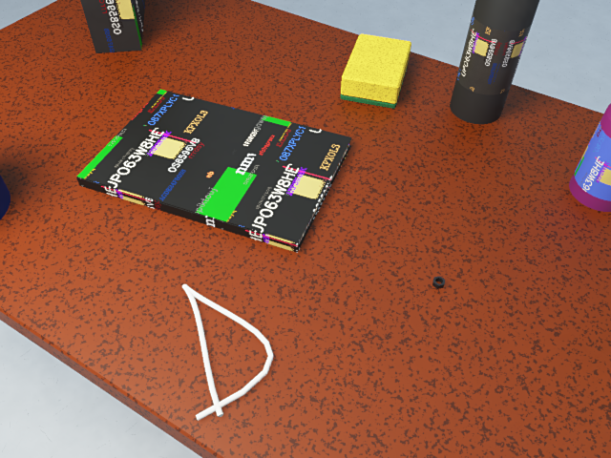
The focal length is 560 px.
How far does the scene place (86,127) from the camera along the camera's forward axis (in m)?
0.626

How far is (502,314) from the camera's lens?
471 millimetres

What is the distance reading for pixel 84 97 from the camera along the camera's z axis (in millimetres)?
663

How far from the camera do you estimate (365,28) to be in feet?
6.524

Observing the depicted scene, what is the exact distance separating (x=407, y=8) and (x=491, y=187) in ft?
5.636

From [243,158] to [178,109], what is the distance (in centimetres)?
11.5

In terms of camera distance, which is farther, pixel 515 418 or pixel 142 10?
pixel 142 10

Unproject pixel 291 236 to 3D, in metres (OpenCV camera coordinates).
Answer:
(-0.013, 0.006, 0.509)

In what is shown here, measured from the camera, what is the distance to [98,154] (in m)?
0.578

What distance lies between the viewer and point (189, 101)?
25.22 inches

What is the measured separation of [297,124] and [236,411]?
1.066ft

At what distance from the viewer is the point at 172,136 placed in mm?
599

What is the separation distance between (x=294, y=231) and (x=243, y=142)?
136mm

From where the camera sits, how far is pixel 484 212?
54.9 centimetres

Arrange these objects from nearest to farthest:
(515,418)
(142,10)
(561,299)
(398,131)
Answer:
(515,418) → (561,299) → (398,131) → (142,10)

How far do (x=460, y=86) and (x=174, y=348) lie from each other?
41.7cm

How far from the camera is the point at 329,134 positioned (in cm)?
60.6

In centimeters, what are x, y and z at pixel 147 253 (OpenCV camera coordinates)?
(-14.3, 2.2, 50.8)

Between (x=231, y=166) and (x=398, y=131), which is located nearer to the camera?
(x=231, y=166)

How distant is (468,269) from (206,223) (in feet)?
0.801

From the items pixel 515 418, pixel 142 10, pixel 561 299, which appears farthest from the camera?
pixel 142 10

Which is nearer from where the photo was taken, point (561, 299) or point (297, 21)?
point (561, 299)

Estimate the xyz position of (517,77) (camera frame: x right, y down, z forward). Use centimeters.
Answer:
(68.0, -48.4, 179.7)
